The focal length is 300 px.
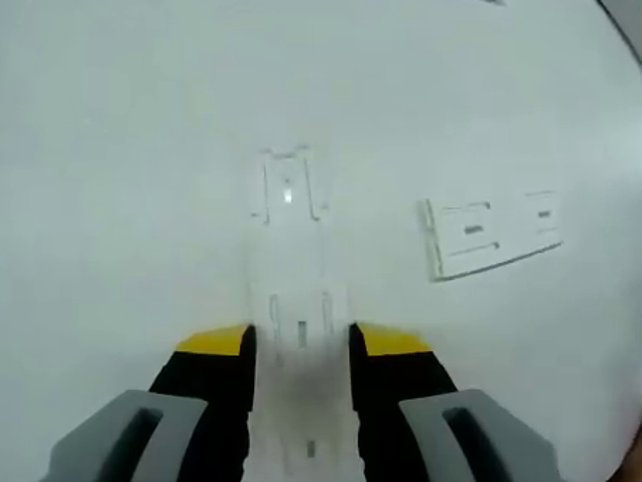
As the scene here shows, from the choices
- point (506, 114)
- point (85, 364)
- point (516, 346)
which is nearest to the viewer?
point (85, 364)

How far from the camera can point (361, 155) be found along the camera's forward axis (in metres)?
0.143

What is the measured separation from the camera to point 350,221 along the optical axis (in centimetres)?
13.6

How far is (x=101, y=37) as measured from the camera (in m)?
0.153

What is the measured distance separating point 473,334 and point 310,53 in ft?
0.595

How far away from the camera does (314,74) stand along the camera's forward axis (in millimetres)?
150

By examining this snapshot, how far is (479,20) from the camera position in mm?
181

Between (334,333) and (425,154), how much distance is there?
98mm

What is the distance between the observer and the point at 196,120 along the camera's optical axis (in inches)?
5.65

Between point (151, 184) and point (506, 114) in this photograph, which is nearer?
point (151, 184)

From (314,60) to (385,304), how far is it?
13.9 centimetres

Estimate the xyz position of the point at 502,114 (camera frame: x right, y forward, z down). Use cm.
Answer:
(12.1, 15.9, -7.8)

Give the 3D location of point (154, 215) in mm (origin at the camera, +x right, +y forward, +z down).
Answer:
(-82, 132, -11)

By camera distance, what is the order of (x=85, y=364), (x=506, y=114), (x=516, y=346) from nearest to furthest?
(x=85, y=364) → (x=516, y=346) → (x=506, y=114)

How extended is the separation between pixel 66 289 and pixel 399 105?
0.211 metres

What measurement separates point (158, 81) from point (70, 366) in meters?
0.177

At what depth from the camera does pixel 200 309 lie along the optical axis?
12.6 centimetres

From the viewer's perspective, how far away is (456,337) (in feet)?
0.430

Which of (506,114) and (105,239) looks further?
(506,114)

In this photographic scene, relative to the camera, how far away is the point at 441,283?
13.4 cm

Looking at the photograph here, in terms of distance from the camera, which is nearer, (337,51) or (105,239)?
(105,239)

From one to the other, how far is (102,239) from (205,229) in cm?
5.9

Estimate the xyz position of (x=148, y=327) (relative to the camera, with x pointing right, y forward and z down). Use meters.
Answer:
(-0.079, 0.121, 0.043)
